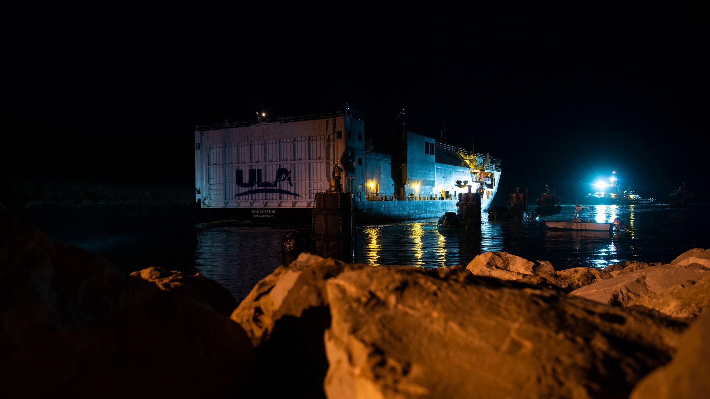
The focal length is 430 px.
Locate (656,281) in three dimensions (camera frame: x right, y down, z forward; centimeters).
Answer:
(337, 92, 482)

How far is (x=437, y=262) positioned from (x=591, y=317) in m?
11.9

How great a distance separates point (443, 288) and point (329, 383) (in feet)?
2.87

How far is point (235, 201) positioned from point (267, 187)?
289 centimetres

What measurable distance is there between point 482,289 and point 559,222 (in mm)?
29161

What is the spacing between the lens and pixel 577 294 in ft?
16.9

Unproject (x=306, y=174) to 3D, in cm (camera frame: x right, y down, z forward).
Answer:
(-354, -180, 3123)

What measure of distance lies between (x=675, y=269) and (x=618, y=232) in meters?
24.4

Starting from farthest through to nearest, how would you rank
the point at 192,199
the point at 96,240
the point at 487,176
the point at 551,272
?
1. the point at 192,199
2. the point at 487,176
3. the point at 96,240
4. the point at 551,272

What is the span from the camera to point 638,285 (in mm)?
4785

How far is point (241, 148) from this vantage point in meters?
33.4

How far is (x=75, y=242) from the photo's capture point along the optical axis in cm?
1953

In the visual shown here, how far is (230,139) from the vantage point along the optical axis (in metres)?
33.8

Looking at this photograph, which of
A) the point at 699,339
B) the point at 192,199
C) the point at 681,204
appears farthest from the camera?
the point at 681,204

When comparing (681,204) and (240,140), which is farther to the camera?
(681,204)

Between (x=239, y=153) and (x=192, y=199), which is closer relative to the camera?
(x=239, y=153)

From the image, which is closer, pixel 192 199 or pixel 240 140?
pixel 240 140

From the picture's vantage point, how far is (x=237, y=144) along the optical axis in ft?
110

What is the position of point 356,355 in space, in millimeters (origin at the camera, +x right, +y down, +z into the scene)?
(8, 761, 2100)

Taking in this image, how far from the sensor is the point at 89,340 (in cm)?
206

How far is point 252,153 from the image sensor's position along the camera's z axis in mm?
33062

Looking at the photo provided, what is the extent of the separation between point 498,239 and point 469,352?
73.8ft

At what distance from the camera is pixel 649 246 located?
63.0 feet
